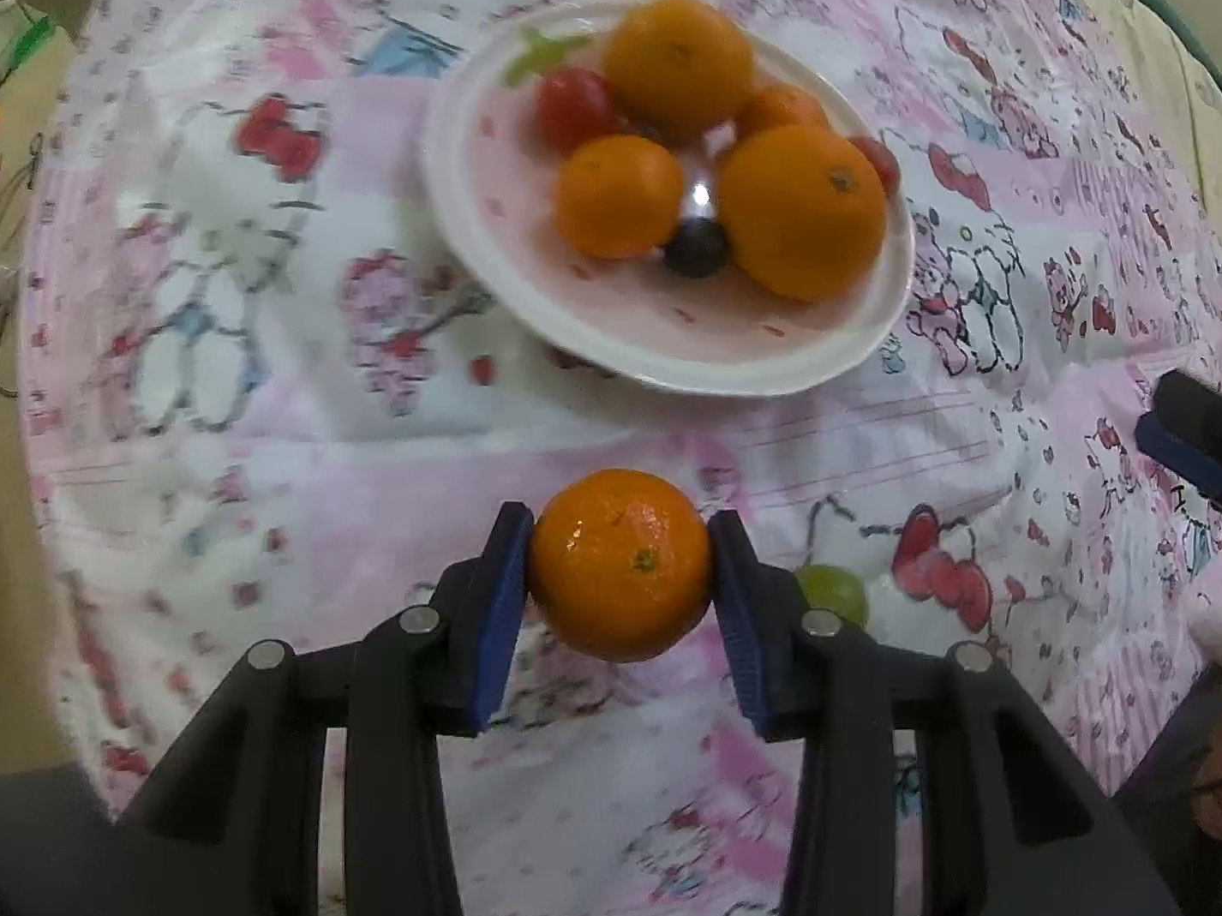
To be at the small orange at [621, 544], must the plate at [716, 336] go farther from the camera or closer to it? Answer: closer
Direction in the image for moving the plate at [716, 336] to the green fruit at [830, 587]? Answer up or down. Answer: down
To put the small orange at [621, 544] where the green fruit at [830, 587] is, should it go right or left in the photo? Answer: right
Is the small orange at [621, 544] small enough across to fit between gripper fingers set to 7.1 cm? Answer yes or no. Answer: Yes.
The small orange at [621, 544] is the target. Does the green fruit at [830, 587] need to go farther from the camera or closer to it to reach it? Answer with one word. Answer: closer
